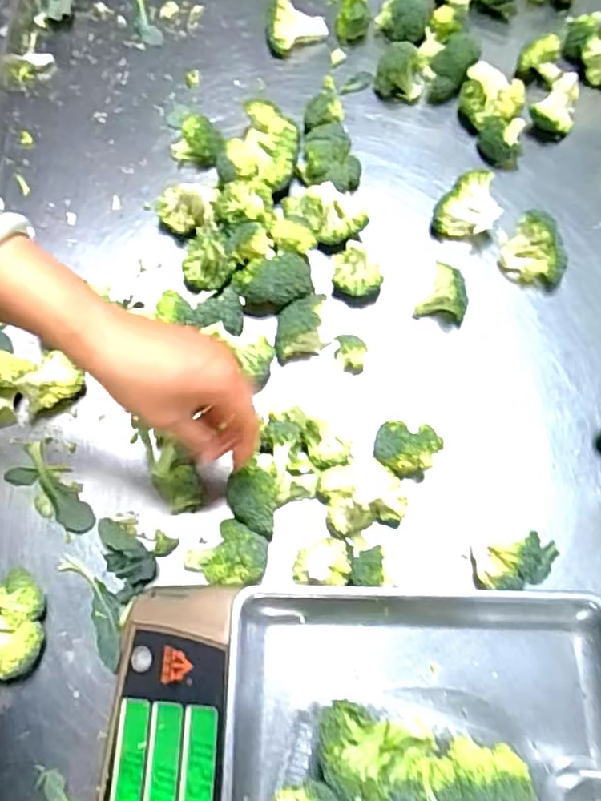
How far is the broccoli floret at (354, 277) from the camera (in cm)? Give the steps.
Endpoints: (358, 241), (358, 306)
True size ≈ 6.3 cm
Apparent size = 306 - 241 = 65 px
Focal length ≈ 600 px
Distance = focal length × true size / apparent size = 600 × 6.3 / 65 = 58.2 cm
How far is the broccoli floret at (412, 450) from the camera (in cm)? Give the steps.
Endpoints: (373, 447), (443, 447)
True size ≈ 6.0 cm
Apparent size = 443 - 373 = 70 px
Distance = focal length × true size / apparent size = 600 × 6.0 / 70 = 51.4 cm
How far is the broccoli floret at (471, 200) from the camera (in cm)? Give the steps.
Endpoints: (432, 211), (503, 211)
True size ≈ 7.2 cm
Apparent size = 503 - 432 = 71 px
Distance = focal length × true size / apparent size = 600 × 7.2 / 71 = 60.8 cm
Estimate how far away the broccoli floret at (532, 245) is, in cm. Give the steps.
Endpoints: (532, 210), (532, 285)
True size ≈ 7.4 cm
Apparent size = 285 - 210 = 75 px
Distance = focal length × true size / apparent size = 600 × 7.4 / 75 = 59.2 cm
